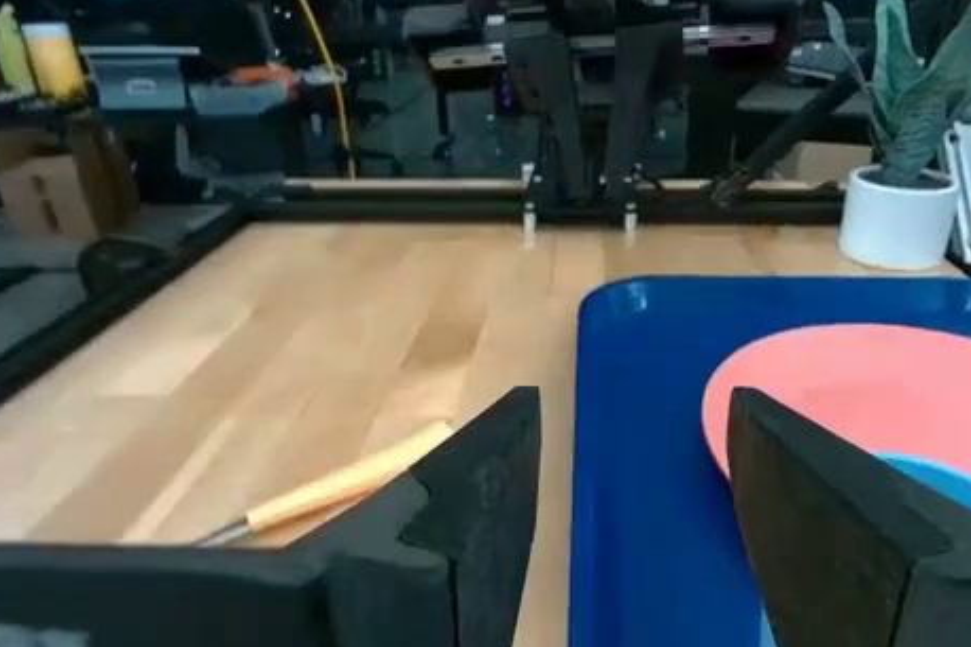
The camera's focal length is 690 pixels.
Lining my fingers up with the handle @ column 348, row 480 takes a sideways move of 12.4 cm to the left.
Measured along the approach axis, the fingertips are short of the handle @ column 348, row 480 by 20.1 cm.
